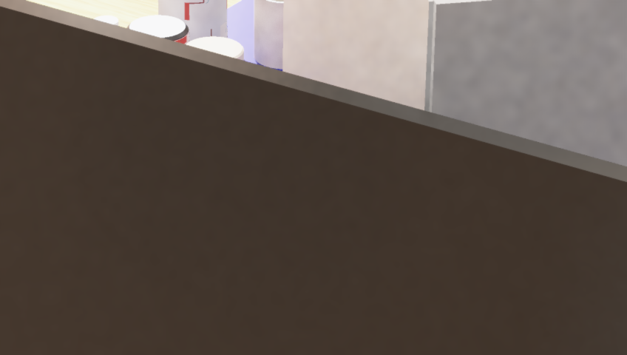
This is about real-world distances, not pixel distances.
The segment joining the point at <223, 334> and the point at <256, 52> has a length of 1.1 metres.
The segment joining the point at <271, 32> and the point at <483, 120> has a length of 1.2 metres.
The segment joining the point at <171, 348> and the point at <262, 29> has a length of 1.1 metres.
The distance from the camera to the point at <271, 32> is 2.7 metres.
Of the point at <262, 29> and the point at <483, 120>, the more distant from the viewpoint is the point at <262, 29>.
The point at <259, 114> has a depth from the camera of 1.6 metres.
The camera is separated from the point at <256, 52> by 2.8 metres.
